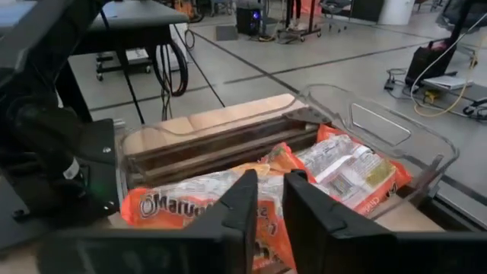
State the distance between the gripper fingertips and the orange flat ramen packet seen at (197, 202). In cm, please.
About 4.2 cm
